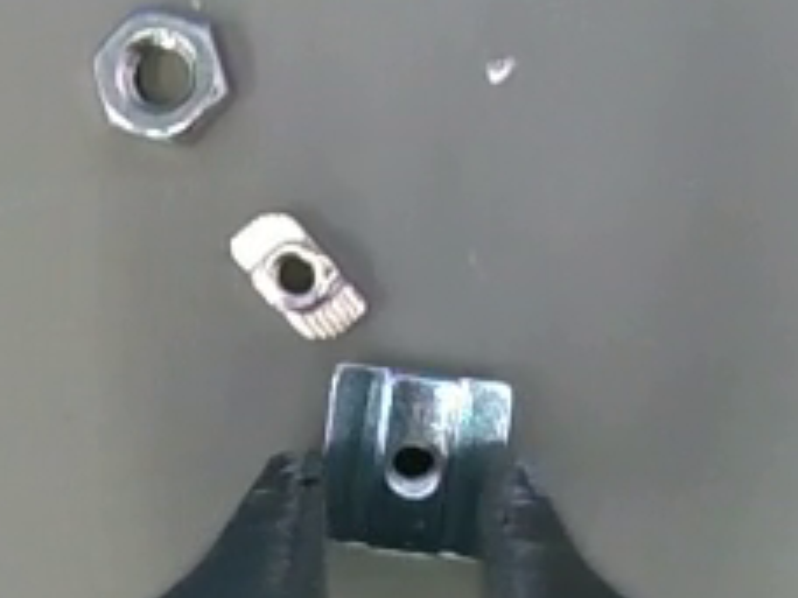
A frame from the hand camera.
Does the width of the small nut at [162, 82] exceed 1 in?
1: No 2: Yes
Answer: 1
